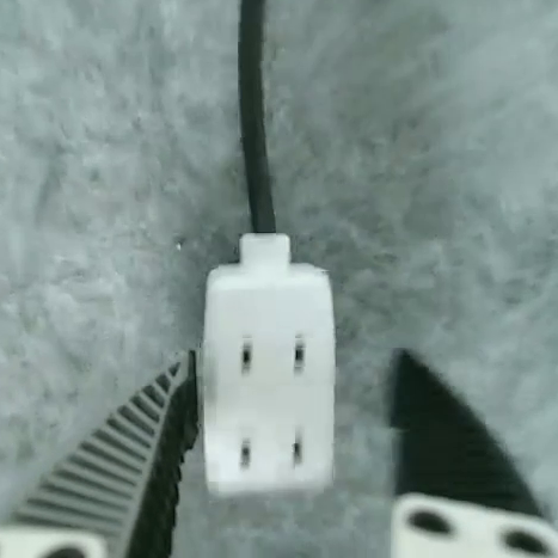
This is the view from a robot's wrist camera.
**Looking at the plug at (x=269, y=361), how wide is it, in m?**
0.030

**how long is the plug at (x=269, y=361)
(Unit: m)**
0.058

